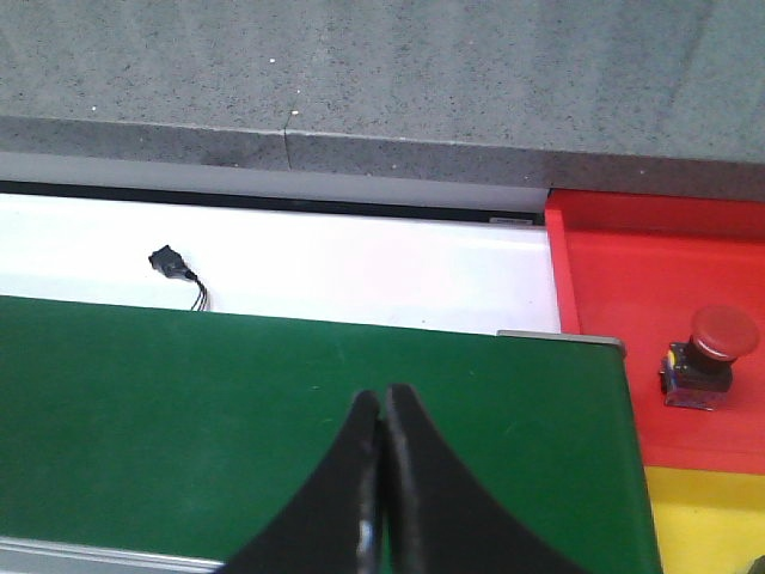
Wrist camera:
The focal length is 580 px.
1. Sweeping left in the camera image, does the gripper travel toward or away from the red button @ (726,335)?
A: away from B: toward
A
2. Where would you grab the red button @ (726,335), its right or left side, to pull it out toward the nearest side edge of the image?
A: left B: right
B
3. Stitching this image onto the right end of a panorama, would the red tray @ (638,260) sit nearer the stitch line than the far edge?
A: no B: yes
A
